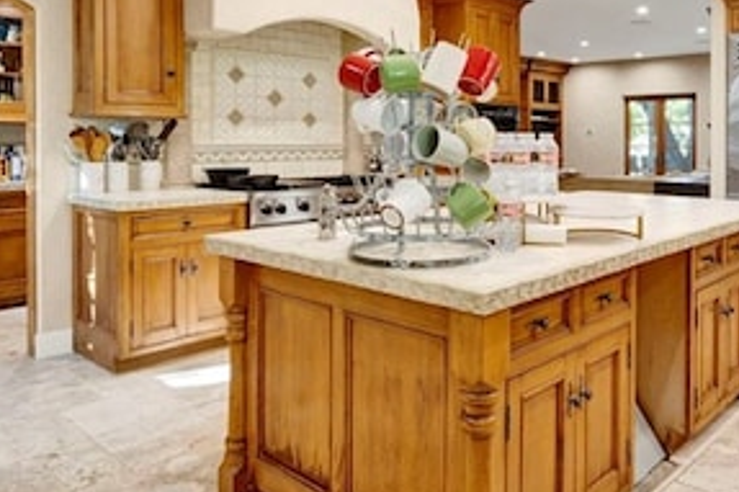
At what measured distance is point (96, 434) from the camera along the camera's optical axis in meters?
3.15

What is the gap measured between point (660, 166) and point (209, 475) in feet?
33.9

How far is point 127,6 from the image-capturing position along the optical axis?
3.88m

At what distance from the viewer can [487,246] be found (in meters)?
1.83

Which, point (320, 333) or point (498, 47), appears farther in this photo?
point (498, 47)

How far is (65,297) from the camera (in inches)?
168

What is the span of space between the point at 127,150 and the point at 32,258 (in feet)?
2.48

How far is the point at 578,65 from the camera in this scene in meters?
11.7

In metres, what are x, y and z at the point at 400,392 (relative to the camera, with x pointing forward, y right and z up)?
(1.80, 0.10, -0.37)

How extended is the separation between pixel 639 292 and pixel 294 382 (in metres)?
1.30

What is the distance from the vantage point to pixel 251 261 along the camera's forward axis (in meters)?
2.14

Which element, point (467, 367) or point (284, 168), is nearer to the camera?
point (467, 367)

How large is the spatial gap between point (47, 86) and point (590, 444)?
11.4ft

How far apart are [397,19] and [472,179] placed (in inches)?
123

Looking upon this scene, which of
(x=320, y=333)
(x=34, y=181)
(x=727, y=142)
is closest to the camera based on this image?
(x=320, y=333)

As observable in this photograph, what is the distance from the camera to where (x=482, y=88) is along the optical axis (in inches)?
70.8

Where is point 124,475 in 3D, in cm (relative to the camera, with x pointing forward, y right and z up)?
(276, -82, -79)

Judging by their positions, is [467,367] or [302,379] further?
[302,379]

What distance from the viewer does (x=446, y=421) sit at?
1671mm

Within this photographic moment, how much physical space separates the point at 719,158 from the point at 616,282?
3825mm

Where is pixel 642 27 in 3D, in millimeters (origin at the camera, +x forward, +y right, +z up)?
(7920, 3593, 2868)

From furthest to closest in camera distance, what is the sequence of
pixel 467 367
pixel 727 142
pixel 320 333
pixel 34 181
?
pixel 727 142 > pixel 34 181 > pixel 320 333 > pixel 467 367

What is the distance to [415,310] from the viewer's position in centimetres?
170
